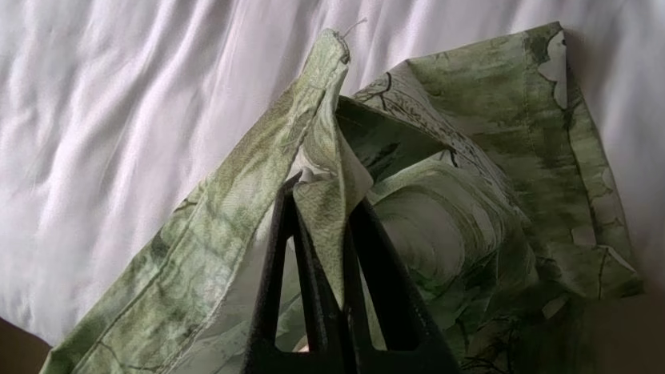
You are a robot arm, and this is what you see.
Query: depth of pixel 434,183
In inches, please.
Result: approx. 7.3 inches
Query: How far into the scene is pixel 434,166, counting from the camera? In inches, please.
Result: approx. 7.5 inches
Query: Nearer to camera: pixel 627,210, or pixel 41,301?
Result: pixel 627,210
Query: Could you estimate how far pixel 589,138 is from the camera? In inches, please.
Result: approx. 12.9 inches
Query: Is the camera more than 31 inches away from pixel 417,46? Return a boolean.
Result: false
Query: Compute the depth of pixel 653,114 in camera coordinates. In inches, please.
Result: approx. 12.6 inches
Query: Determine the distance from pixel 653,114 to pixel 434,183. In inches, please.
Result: approx. 8.1 inches
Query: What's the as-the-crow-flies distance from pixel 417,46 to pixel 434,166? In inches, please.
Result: approx. 7.3 inches
